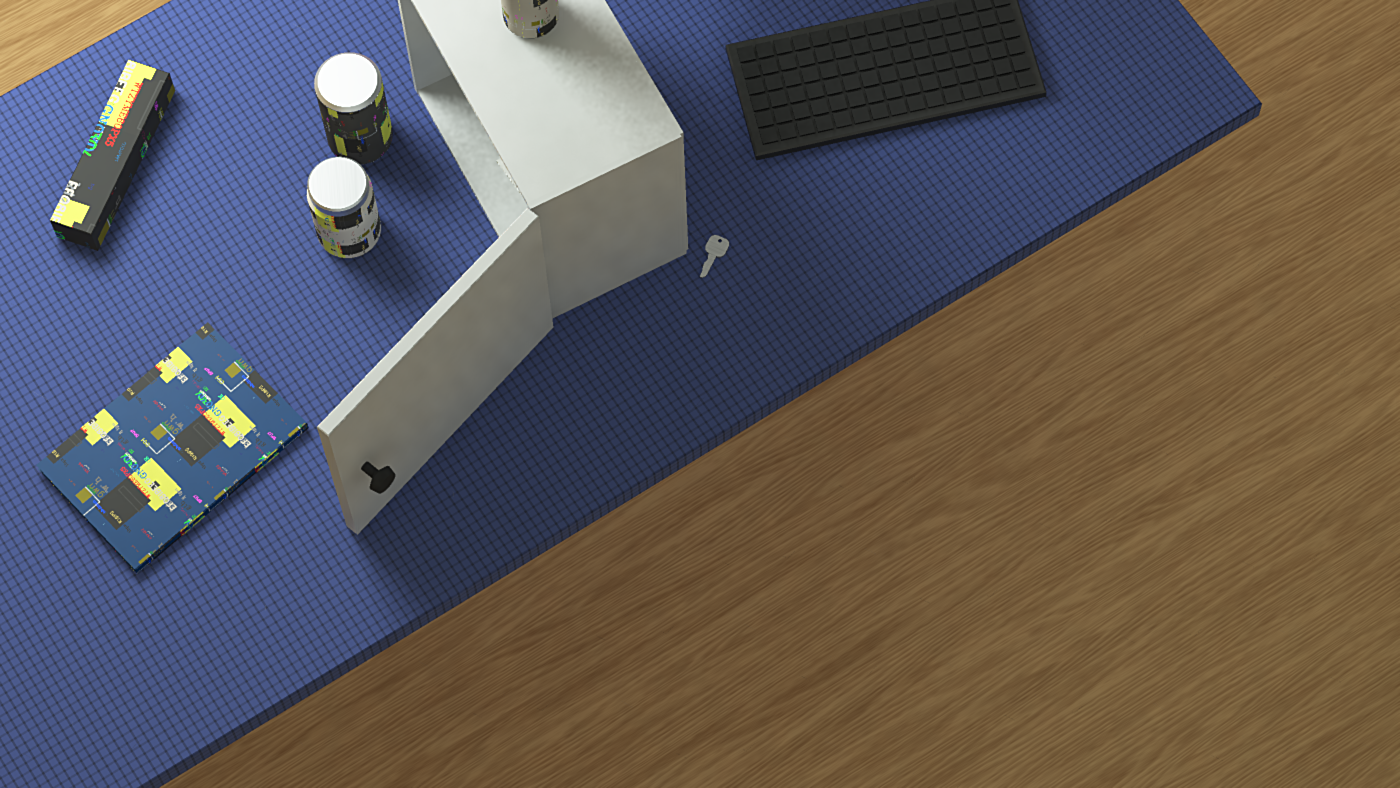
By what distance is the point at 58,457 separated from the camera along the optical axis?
11.296ft

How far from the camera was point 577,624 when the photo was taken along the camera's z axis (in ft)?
13.45

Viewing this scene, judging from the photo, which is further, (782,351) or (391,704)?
(391,704)

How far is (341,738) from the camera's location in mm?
4049

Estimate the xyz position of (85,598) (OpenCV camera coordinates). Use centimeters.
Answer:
(-58.6, 19.5, 339.9)

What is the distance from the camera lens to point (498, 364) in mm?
3436

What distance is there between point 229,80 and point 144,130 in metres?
0.11

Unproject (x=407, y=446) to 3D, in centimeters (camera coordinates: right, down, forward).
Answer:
(-27.7, 5.0, 337.3)

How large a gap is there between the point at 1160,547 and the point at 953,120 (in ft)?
2.49

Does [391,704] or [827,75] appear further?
[391,704]

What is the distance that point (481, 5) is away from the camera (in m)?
3.35

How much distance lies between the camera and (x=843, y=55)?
11.795ft

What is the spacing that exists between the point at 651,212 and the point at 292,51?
1.519ft

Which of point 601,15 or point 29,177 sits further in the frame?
point 29,177

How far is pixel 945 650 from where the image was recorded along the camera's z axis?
407.9 cm

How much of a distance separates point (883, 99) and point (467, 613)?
2.911ft

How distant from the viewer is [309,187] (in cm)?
344.5
